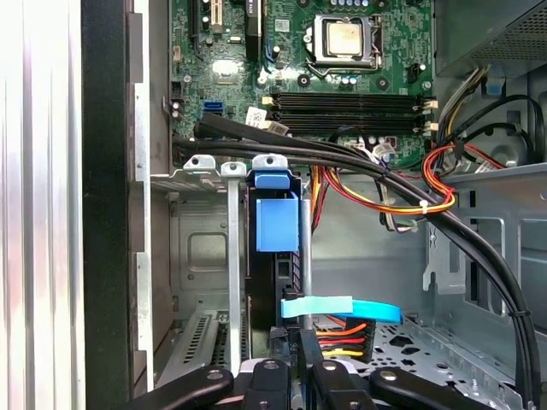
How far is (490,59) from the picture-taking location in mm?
294

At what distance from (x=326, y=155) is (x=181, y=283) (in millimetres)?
177

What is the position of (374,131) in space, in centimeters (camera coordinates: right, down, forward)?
(9.2, -7.0, 30.8)

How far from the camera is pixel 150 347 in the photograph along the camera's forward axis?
0.15m

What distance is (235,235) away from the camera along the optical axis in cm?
16.6

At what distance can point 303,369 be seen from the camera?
0.12 metres

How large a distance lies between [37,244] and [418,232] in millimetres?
362

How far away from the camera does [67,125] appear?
0.31m

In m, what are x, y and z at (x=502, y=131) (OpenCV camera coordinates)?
(0.229, -0.079, 0.336)

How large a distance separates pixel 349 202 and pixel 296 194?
169mm

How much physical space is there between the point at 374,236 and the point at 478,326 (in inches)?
4.48

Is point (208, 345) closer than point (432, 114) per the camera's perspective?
Yes

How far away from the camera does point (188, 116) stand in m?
0.30

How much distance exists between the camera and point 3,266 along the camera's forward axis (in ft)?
1.00

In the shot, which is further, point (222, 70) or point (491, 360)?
point (222, 70)

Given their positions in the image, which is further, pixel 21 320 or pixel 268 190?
pixel 21 320

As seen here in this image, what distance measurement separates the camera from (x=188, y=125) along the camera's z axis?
0.984ft

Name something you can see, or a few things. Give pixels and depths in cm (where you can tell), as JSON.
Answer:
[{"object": "light-blue data cable", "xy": [342, 307]}, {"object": "disk", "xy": [276, 256], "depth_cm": 17.0}, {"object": "bundled power cables", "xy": [402, 196]}]
